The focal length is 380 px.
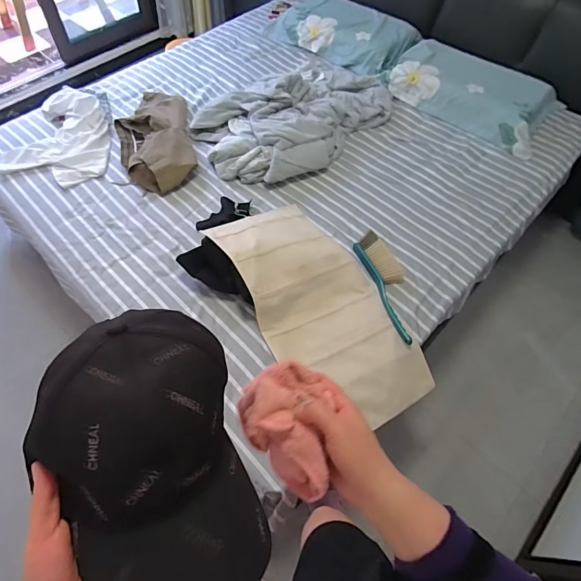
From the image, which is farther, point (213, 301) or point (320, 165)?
point (320, 165)

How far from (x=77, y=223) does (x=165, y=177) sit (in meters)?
0.340

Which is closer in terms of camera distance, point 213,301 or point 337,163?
point 213,301

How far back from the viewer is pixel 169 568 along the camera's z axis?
10.12 inches

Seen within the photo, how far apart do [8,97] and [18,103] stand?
0.296ft

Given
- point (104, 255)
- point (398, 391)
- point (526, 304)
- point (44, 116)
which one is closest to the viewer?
point (398, 391)

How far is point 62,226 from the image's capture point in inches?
47.73

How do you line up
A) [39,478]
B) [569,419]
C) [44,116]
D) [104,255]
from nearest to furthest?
[39,478] < [104,255] < [569,419] < [44,116]

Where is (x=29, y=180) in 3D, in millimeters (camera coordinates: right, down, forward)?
(-953, -402, 1318)

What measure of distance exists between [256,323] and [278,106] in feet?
3.052

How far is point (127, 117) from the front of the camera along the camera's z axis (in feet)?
5.018

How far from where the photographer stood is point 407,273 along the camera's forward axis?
48.03 inches

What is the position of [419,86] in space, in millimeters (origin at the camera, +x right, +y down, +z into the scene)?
(562, -901, 1761)

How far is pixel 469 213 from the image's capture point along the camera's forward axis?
4.516 ft

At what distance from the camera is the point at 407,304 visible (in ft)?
3.830

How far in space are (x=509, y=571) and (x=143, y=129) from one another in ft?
5.355

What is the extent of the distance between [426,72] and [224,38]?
3.417 ft

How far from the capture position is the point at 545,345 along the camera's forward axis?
70.64 inches

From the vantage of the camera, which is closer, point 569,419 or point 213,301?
point 213,301

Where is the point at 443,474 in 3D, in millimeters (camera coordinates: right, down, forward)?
(520, 634, 1370)

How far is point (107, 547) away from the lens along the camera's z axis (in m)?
0.265

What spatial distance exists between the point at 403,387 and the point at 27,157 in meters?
1.533

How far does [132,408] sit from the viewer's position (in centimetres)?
27.5
